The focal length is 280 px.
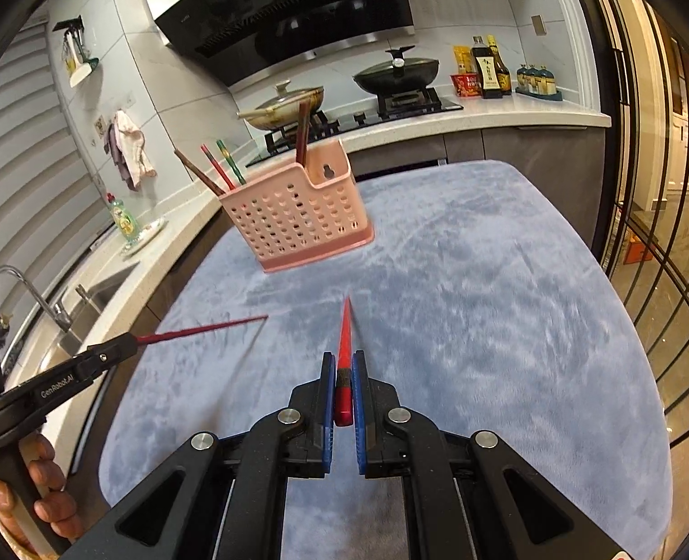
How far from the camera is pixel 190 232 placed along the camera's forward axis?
63.9cm

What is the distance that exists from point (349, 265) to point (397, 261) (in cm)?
6.7

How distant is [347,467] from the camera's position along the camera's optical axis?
183 millimetres

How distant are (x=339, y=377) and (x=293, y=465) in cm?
5.3

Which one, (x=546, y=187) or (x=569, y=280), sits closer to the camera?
(x=569, y=280)

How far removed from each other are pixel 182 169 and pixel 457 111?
0.918 metres

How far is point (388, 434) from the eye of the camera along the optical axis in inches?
2.84

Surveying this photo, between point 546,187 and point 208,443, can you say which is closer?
point 208,443

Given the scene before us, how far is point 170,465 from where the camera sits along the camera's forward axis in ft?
0.166

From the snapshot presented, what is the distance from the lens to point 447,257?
31.8cm

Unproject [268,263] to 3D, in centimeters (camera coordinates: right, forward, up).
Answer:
(-11.9, 43.0, 2.6)

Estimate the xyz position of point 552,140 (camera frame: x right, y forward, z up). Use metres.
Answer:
(0.643, 0.613, 0.444)

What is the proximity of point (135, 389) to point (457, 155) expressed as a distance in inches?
37.15

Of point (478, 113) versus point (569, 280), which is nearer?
point (569, 280)

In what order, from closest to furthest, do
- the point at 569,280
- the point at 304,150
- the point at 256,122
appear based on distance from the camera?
the point at 569,280
the point at 304,150
the point at 256,122

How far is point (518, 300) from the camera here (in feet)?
0.777

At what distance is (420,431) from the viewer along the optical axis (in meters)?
0.068

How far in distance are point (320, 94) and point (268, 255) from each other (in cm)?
79.1

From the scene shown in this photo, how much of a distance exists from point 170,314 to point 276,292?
256 millimetres

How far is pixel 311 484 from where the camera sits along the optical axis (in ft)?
0.587

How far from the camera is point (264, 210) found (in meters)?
0.364

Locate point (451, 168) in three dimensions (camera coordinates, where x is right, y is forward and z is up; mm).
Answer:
(216, 507, 227)

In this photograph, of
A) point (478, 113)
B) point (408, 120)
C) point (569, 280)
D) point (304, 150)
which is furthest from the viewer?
point (408, 120)
